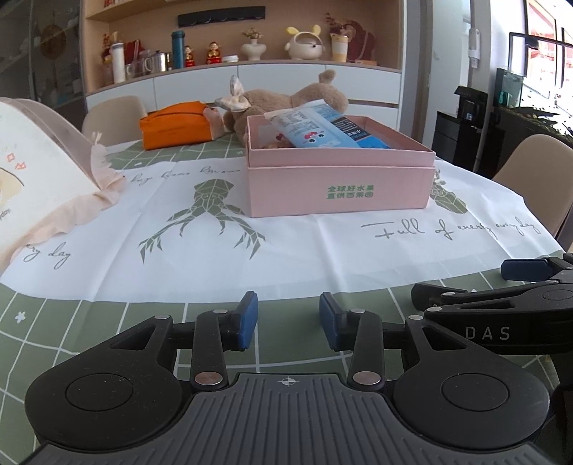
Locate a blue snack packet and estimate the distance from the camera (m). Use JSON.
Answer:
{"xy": [322, 130], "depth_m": 0.283}

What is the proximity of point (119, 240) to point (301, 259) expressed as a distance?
0.176 metres

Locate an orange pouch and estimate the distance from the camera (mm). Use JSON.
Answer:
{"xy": [176, 123], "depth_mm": 450}

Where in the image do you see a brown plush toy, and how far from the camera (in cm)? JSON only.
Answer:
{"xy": [307, 95], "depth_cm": 45.8}

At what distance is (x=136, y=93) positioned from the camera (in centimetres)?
102.7

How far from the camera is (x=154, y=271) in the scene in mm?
192

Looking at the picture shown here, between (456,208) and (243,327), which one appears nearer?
(243,327)

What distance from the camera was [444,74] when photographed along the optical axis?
7.328 feet

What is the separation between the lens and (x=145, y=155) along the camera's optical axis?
0.451 m

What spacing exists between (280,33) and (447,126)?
58.63 inches

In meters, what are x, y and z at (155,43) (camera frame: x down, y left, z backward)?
(-1.085, 0.738, -1.074)

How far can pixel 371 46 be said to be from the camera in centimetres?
124.8

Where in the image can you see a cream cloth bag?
(32, 186)

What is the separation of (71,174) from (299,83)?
3.729 ft

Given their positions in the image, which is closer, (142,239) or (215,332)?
(215,332)

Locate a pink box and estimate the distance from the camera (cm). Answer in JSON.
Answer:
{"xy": [340, 186], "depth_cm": 24.7}

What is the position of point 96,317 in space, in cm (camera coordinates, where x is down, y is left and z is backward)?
(5.8, 13.7, -14.9)

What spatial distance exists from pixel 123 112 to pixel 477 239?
1383 millimetres

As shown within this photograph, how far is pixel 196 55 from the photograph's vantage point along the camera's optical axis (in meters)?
1.169

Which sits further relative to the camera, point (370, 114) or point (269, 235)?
point (370, 114)

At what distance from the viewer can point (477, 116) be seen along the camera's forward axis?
5.245 feet

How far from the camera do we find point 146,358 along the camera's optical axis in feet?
0.206
